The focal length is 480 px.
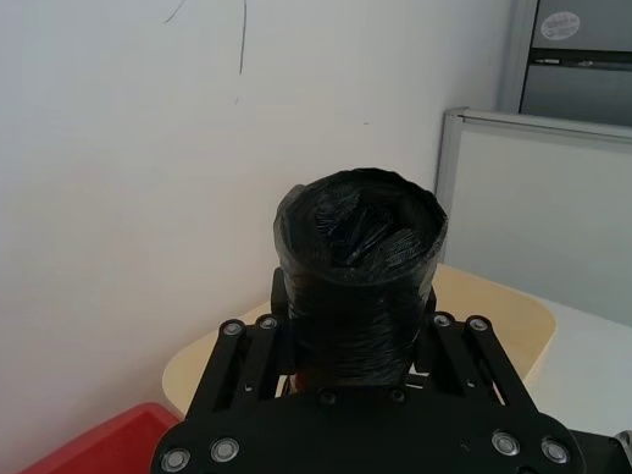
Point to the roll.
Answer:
(359, 236)

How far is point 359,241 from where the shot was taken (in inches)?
5.63

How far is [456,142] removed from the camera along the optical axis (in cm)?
82.4

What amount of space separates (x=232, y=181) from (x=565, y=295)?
62.4 cm

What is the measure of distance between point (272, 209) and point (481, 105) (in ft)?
1.98

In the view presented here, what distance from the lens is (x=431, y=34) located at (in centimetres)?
68.7

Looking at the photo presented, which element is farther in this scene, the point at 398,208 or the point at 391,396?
the point at 398,208

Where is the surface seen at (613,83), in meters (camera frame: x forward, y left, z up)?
(0.854, -0.543, 0.280)

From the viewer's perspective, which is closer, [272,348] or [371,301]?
[371,301]

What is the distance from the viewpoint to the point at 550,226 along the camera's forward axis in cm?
77.7

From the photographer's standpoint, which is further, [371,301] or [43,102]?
[43,102]

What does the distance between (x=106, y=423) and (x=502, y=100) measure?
915mm

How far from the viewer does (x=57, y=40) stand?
30.1 cm

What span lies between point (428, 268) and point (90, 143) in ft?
0.95

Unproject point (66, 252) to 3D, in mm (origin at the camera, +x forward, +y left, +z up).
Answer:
(348, 178, -11)

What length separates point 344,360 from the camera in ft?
0.47

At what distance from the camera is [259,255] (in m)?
0.52

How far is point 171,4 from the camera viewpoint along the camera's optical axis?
0.35m
